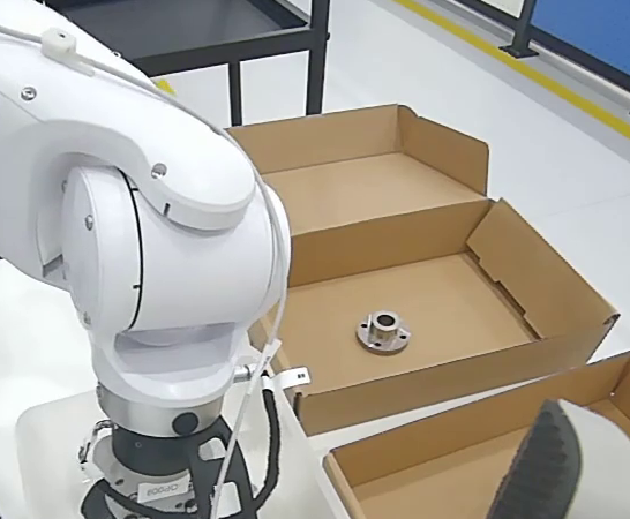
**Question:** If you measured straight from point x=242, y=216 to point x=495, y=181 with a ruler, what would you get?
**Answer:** roughly 1.84 metres

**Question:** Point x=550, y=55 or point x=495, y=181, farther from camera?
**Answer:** point x=550, y=55

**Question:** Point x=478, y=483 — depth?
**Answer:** roughly 0.46 metres

